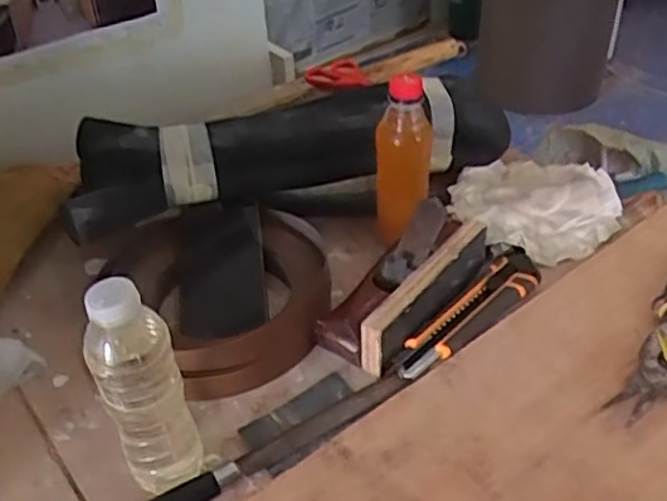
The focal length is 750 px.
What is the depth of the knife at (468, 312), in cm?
66.9
